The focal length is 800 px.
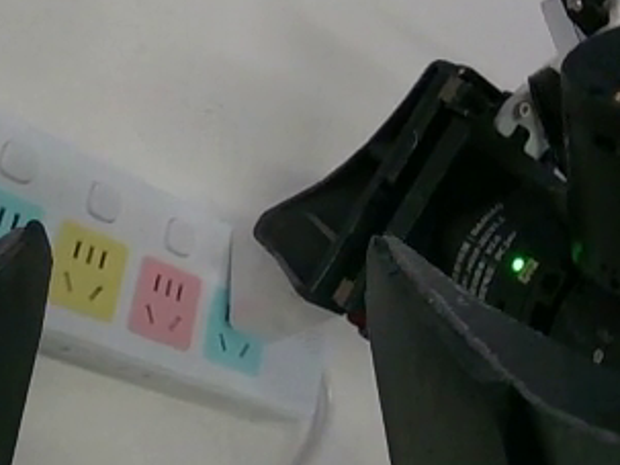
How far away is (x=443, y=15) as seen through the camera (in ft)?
2.040

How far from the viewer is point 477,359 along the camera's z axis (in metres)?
0.092

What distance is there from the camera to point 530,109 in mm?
283

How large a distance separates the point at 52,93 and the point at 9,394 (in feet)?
0.842

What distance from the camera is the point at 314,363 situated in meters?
0.413

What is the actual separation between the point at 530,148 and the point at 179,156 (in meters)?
0.186

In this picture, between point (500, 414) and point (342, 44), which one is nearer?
point (500, 414)

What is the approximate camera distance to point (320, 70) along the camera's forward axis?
501mm

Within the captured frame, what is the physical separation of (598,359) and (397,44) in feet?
1.262

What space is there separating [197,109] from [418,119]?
0.168m

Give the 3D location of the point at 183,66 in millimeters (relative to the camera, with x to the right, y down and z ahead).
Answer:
(-68, -88, 417)

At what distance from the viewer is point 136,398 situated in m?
0.366

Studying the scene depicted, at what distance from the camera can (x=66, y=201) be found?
1.056ft

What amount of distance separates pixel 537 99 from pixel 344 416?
9.63 inches

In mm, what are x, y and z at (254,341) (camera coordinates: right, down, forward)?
(-27, 51, 385)

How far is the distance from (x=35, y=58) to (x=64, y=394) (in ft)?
0.492

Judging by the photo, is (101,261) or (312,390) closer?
(101,261)

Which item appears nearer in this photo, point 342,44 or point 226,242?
point 226,242

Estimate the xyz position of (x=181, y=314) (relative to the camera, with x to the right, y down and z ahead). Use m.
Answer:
(-0.057, 0.036, 0.355)

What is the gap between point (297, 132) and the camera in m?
0.475

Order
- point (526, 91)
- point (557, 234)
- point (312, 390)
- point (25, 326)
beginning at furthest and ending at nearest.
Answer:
point (312, 390) > point (526, 91) > point (557, 234) > point (25, 326)

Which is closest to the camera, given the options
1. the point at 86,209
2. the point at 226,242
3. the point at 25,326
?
the point at 25,326

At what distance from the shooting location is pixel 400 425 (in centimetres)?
12.6
